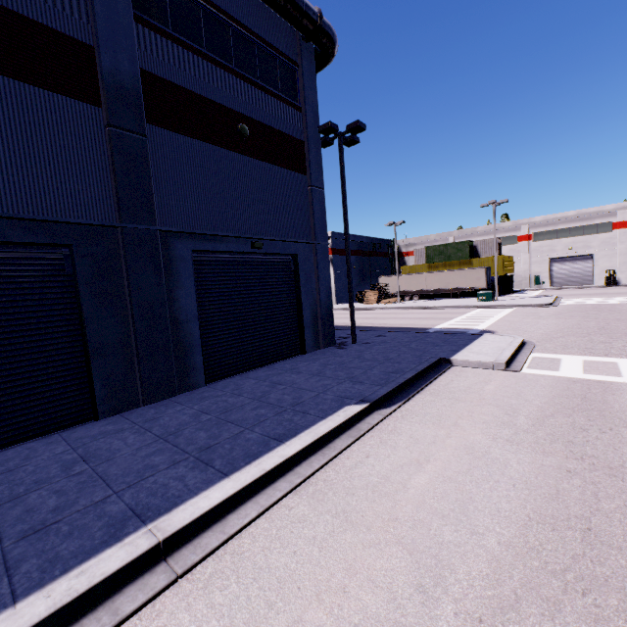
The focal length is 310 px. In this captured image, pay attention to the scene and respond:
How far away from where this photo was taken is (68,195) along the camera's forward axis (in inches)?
297

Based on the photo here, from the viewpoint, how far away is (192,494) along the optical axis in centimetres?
463

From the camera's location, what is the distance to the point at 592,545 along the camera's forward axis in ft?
11.7

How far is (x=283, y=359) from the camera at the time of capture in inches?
529

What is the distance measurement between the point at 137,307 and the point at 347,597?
26.2 ft

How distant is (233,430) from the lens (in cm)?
667

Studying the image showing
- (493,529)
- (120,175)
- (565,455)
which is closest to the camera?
(493,529)

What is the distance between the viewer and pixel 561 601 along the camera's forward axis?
2996 mm

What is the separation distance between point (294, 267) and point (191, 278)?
5055 millimetres

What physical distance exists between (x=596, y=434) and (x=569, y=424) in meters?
0.46

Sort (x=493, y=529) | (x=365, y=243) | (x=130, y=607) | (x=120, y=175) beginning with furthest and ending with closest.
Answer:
(x=365, y=243), (x=120, y=175), (x=493, y=529), (x=130, y=607)

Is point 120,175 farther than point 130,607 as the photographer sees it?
Yes

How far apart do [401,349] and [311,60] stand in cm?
1346

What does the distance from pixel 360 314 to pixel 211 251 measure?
22555 millimetres

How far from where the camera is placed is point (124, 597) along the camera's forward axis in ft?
10.9

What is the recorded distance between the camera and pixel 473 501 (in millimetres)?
4406

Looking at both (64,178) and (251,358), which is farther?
(251,358)

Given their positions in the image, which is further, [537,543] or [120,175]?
[120,175]

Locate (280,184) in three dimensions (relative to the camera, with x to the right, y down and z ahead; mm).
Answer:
(-1350, -5300, 12898)

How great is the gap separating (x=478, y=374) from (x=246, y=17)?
49.7 feet

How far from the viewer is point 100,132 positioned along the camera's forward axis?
8062mm

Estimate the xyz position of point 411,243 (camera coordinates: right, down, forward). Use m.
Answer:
(19.29, -13.72, 61.41)

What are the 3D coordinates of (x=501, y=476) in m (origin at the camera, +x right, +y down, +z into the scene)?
(2.93, 2.54, 4.89)
